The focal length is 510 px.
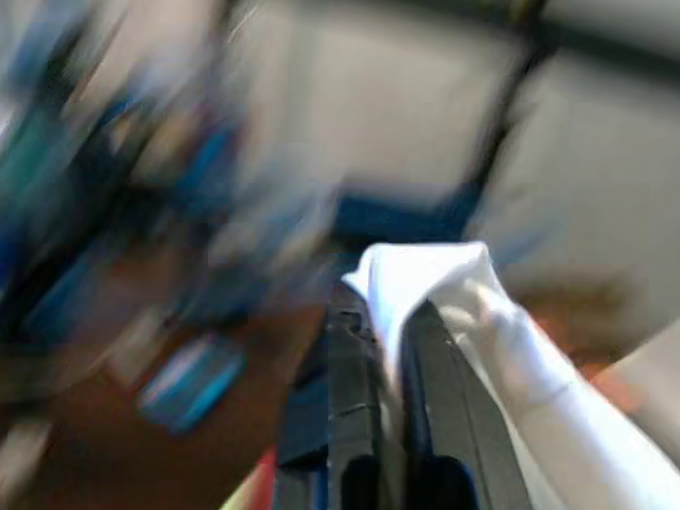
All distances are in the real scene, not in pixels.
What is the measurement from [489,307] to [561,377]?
0.017 meters

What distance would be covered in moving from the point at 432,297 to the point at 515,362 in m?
0.020

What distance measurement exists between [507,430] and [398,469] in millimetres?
16

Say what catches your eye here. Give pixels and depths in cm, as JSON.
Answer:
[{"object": "white garment", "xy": [517, 374], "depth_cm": 9.5}]

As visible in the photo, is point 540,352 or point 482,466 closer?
point 482,466

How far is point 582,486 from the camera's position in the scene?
8.5 cm

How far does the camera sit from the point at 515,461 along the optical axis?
0.223ft

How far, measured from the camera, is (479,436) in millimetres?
69

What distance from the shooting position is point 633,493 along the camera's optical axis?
0.082 metres

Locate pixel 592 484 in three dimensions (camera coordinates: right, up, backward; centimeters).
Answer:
(4.1, -3.7, -8.4)

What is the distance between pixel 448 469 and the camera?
0.066 m

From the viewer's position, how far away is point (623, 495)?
0.083m

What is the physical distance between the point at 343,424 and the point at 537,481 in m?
0.038

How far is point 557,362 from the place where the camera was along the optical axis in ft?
0.309

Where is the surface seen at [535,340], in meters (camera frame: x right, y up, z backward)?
(0.037, -0.016, -0.097)

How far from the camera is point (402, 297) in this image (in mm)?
88

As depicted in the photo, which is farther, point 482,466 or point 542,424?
point 542,424
